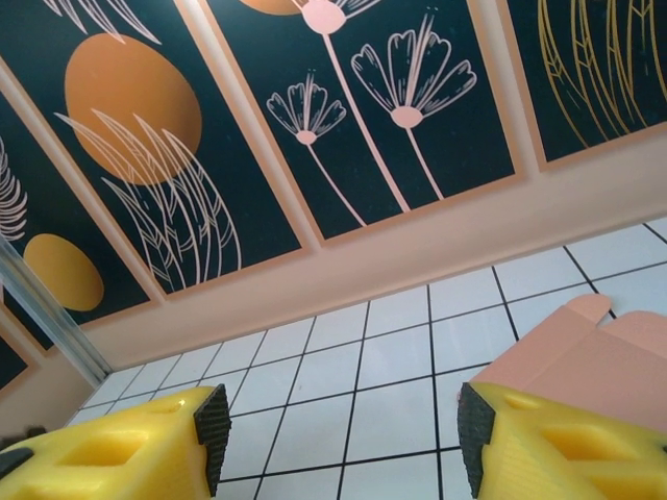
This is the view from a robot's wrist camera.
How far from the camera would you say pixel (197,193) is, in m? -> 0.691
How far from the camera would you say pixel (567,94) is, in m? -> 0.531
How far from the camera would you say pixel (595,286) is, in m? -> 0.484
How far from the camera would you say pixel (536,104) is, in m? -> 0.543
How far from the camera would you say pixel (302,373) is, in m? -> 0.590
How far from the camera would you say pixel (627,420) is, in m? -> 0.334
